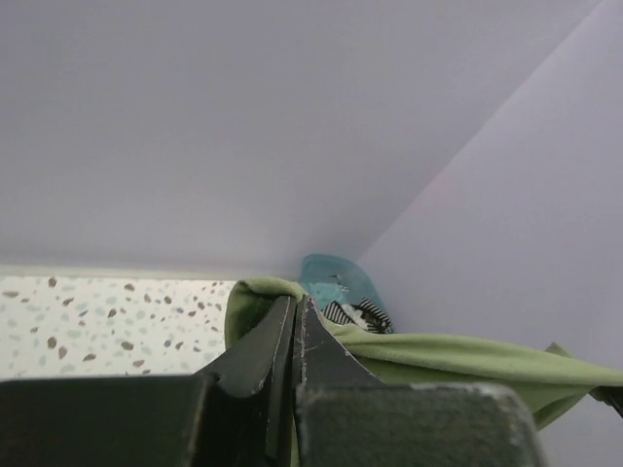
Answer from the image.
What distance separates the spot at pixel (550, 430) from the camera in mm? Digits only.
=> 746
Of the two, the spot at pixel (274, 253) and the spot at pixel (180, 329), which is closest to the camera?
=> spot at pixel (180, 329)
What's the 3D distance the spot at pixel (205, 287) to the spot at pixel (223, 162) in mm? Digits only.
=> 314
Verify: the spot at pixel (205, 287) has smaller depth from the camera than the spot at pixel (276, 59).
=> No
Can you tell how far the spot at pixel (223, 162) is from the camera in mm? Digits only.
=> 683
